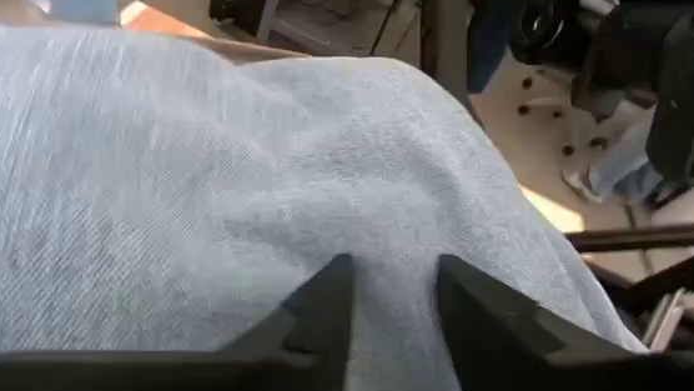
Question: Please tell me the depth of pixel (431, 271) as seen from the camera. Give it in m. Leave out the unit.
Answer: 0.111

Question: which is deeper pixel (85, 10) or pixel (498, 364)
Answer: pixel (85, 10)

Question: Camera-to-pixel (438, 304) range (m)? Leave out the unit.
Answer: 0.096

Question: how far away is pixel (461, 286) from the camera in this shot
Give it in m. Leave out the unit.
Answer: 0.081

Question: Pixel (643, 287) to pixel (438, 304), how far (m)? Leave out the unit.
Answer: 0.536

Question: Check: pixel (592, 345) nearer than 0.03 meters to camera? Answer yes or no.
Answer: no

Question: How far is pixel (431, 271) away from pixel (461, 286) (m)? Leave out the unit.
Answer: 0.030

